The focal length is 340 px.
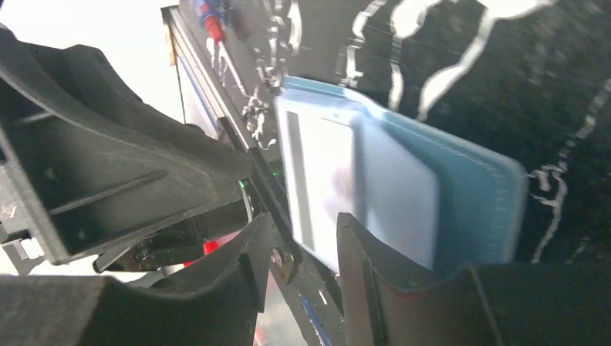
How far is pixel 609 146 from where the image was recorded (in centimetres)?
7.9

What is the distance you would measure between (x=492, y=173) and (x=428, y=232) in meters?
0.04

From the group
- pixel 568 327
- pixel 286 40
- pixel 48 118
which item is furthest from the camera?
pixel 286 40

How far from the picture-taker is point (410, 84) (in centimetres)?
12.8

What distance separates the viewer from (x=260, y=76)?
0.841 feet

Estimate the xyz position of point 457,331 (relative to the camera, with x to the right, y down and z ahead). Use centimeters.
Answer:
(1.8, 1.9, 3.9)

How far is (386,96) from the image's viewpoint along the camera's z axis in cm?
14.1

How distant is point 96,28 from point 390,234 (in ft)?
1.65

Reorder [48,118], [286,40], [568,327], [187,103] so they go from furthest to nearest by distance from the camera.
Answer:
[187,103], [286,40], [48,118], [568,327]

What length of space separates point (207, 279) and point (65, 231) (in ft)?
0.36

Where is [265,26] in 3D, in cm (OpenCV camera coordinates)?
(-2.6, -9.7, 22.3)

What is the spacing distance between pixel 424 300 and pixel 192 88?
1.676 feet

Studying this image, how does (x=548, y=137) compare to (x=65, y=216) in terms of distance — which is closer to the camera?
(x=548, y=137)

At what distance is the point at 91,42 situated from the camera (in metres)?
0.47

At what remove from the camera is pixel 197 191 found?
0.16 m

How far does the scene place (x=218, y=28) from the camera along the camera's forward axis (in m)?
0.28

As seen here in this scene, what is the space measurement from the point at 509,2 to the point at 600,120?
38mm

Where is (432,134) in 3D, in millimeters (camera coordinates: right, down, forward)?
(46, -14, 120)

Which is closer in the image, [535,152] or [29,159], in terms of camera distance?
[535,152]

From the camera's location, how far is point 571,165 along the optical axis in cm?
8.7

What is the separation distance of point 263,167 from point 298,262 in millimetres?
93

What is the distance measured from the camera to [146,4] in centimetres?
46.9
